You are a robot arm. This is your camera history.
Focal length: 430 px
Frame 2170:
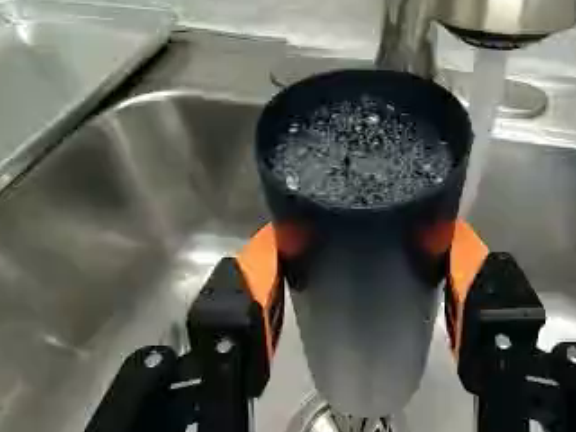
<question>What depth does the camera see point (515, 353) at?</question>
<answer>In this image, the depth of point (515, 353) is roughly 0.119m.</answer>
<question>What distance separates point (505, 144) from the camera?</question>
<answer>The estimated depth of point (505, 144) from the camera is 0.339m.</answer>
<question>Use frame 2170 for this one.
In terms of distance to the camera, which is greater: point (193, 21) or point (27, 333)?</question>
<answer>Between point (193, 21) and point (27, 333), the greater distance from the camera belongs to point (193, 21).</answer>
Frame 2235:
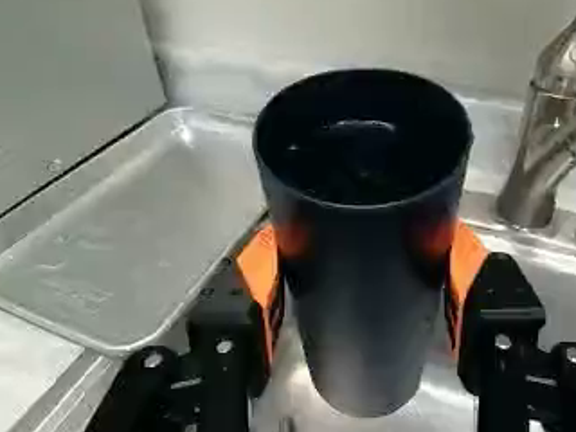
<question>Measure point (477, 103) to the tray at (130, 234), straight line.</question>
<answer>Point (477, 103) and the tray at (130, 234) are 0.400m apart.</answer>
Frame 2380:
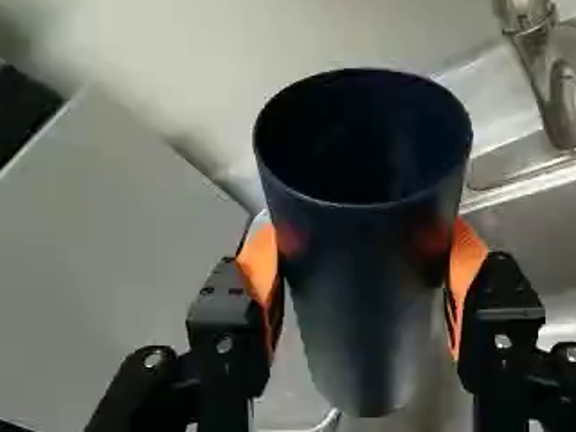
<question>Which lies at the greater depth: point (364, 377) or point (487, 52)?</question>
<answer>When point (364, 377) and point (487, 52) are compared by camera distance, the farther is point (487, 52).</answer>
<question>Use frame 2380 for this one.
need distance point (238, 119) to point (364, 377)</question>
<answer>distance from point (238, 119) to point (364, 377) is roughly 0.530m</answer>
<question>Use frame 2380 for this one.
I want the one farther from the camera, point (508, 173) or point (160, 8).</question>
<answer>Checking point (508, 173) against point (160, 8), the farther from the camera turns out to be point (160, 8).</answer>
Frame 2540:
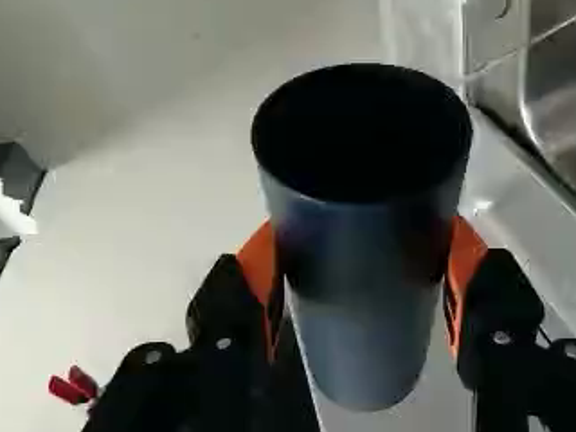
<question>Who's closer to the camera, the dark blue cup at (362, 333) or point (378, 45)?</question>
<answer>Comparing the dark blue cup at (362, 333) with point (378, 45), the nearer to the camera is the dark blue cup at (362, 333).</answer>
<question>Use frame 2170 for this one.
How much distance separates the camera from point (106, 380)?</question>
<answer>The camera is separated from point (106, 380) by 0.451m.</answer>
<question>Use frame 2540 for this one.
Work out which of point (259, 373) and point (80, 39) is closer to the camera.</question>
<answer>Depth-wise, of point (259, 373) and point (80, 39), the nearer is point (259, 373).</answer>
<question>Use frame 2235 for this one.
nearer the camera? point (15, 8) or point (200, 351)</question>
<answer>Between point (15, 8) and point (200, 351), the one that comes first in depth is point (200, 351).</answer>
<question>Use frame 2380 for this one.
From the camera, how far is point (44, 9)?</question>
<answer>Point (44, 9) sits 0.579m from the camera.</answer>
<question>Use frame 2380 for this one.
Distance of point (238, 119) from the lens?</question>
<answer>Point (238, 119) appears at a camera distance of 0.648m.</answer>
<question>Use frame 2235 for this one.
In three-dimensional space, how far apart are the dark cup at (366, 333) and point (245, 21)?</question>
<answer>The dark cup at (366, 333) and point (245, 21) sit about 0.502m from each other.</answer>
